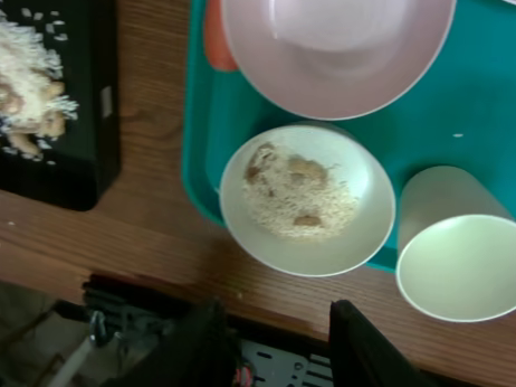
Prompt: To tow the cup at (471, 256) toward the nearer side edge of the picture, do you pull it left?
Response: No

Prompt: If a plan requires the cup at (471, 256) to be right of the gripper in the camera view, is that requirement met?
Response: Yes

